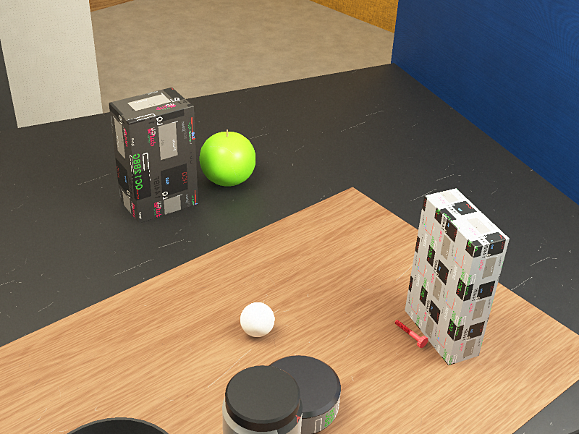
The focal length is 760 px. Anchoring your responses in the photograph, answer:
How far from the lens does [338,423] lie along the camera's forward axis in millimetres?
788

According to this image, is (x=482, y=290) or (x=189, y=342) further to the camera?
(x=189, y=342)

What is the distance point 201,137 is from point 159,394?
0.546 metres

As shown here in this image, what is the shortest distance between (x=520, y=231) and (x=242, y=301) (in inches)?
16.41

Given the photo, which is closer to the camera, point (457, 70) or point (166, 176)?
point (166, 176)

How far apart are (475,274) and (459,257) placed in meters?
0.024

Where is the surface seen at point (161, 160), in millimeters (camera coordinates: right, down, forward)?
(-173, -76, 1022)

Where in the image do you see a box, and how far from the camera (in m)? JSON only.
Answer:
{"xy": [155, 153], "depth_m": 1.011}

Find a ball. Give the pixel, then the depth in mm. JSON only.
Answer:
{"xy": [257, 320], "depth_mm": 860}

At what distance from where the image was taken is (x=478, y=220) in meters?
0.794

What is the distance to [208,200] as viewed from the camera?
1109 mm

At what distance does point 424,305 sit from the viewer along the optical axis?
2.890 ft

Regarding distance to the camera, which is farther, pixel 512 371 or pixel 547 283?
pixel 547 283

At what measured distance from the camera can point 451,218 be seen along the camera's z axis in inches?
31.35

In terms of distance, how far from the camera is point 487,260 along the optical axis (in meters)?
0.777

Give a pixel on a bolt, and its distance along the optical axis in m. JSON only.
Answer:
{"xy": [420, 340], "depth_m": 0.873}

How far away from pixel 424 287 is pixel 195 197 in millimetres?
379

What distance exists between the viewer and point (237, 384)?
0.675m

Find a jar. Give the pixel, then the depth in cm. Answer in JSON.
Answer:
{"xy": [262, 402], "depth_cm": 66.0}

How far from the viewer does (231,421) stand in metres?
0.663

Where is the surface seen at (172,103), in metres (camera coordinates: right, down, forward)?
(-0.155, -0.152, 1.010)
